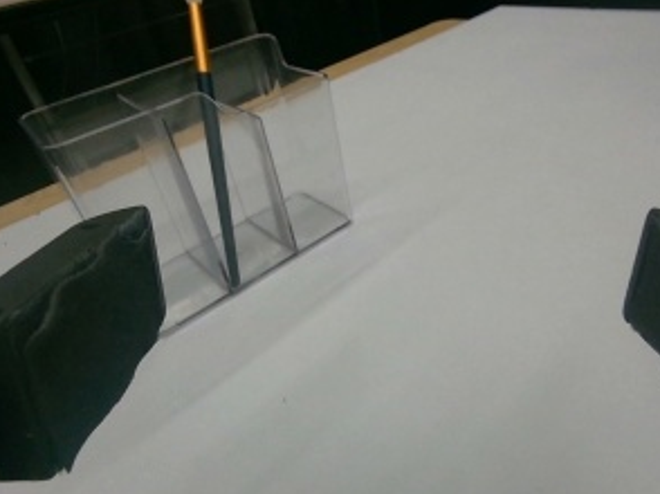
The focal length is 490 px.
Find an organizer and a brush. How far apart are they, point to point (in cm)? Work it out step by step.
Organizer: pixel (120, 138), depth ≈ 18.6 cm
Brush: pixel (214, 144), depth ≈ 21.1 cm
Offset in the image plane ≈ 2.9 cm
Depth offset = 21.1 − 18.6 = 2.5 cm
Distance = √(offset in the image plane² + depth offset²) = √(2.9² + 2.5²) = 3.8 cm
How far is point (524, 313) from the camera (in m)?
0.211
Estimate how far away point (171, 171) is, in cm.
20.4
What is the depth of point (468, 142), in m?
0.351
